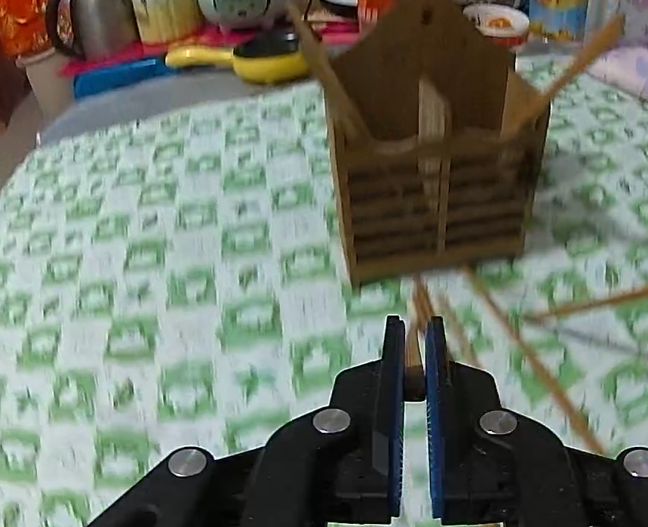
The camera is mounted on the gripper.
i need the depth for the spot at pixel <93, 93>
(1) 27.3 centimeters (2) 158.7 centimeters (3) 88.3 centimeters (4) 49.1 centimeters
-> (3) 88.3 centimeters
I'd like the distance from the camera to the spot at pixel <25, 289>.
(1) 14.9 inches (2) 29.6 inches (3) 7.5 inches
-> (1) 14.9 inches
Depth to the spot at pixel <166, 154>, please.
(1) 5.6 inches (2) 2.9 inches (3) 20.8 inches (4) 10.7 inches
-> (3) 20.8 inches
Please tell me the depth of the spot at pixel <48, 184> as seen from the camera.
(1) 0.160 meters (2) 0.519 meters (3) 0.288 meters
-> (2) 0.519 meters
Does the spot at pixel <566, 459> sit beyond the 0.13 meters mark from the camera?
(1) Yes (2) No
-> (2) No
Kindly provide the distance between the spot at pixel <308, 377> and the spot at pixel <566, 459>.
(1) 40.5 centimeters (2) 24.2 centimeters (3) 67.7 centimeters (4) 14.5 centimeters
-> (2) 24.2 centimeters
